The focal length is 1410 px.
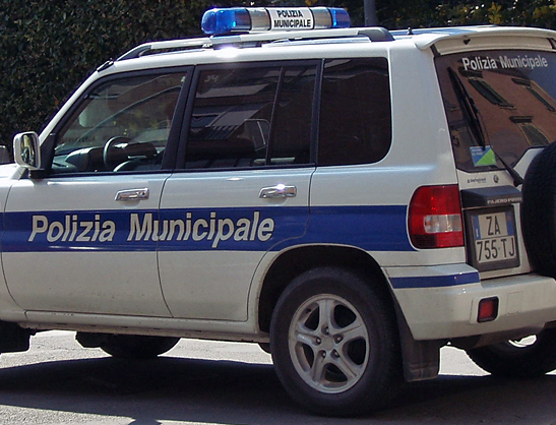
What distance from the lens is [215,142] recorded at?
7170mm

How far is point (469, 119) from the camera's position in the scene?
668cm

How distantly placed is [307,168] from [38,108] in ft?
29.0

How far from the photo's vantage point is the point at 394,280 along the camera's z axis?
6494 millimetres

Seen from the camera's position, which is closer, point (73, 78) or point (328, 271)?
point (328, 271)

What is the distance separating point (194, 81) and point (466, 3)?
8.91 meters

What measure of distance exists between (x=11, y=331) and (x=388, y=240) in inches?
101

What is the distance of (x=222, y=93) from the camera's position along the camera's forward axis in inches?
284

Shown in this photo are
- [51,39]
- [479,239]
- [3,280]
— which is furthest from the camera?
[51,39]

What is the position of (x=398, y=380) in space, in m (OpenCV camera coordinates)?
(0.60, 0.83, 7.06)

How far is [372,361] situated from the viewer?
6.62m

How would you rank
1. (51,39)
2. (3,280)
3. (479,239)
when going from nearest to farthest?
(479,239) → (3,280) → (51,39)

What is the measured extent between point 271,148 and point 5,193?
67.9 inches

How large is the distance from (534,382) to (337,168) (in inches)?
75.2

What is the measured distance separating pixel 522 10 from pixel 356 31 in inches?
340

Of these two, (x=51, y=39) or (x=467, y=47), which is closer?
(x=467, y=47)

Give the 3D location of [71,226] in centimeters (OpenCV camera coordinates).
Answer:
(-110, 7, 751)

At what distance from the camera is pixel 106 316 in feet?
24.5

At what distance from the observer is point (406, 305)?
6.47 meters

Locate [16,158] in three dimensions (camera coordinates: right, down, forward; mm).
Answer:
(-1441, -299, 7728)

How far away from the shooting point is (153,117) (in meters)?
7.41

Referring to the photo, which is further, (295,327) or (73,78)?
(73,78)

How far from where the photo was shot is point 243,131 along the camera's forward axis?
7.10 metres
